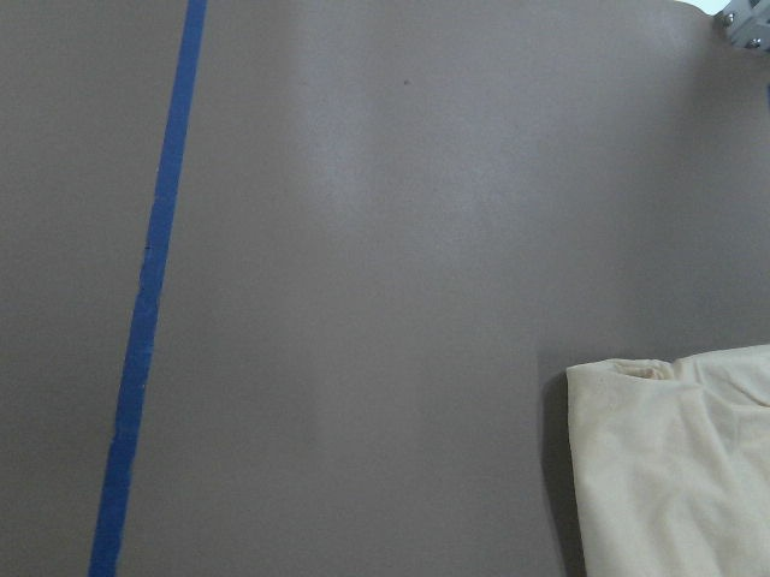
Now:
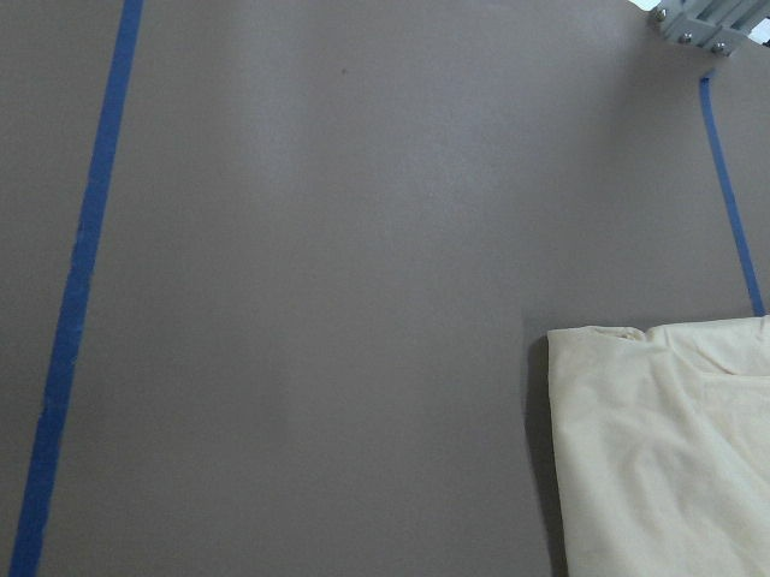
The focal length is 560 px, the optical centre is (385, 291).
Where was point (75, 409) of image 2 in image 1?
[146, 431]
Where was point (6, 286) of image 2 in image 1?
[77, 306]
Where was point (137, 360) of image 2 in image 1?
[206, 381]
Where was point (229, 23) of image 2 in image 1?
[290, 32]
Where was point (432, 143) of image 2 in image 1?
[495, 157]
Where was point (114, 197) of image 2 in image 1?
[181, 214]
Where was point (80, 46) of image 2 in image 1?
[144, 57]
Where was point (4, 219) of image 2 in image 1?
[73, 236]
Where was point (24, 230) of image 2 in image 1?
[93, 248]
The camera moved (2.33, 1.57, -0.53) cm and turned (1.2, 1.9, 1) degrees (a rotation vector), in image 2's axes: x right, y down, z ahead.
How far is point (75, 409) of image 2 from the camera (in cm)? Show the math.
In image 1: (146, 431)
Lens distortion: small
Without the rotation = (146, 431) rotated by (-1.2, -1.9, -1) degrees = (125, 450)
Parallax in x = 125 - 75 = 50 px
Pixels from centre = 125 - 385 = -260 px
Depth = (focal length * move right - pixels from centre * move ahead) / parallax = (560 * 2.33 - (-260) * (-0.53)) / 50 = (1304.8 - 137.8) / 50 = 1167 / 50 = 23.3 cm
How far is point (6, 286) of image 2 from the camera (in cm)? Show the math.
In image 1: (77, 306)
Lens distortion: small
Without the rotation = (77, 306) rotated by (-1.2, -1.9, -1) degrees = (52, 324)
Parallax in x = 52 - 6 = 46 px
Pixels from centre = 52 - 385 = -333 px
Depth = (focal length * move right - pixels from centre * move ahead) / parallax = (560 * 2.33 - (-333) * (-0.53)) / 46 = (1304.8 - 176.49) / 46 = 1128.31 / 46 = 24.5 cm
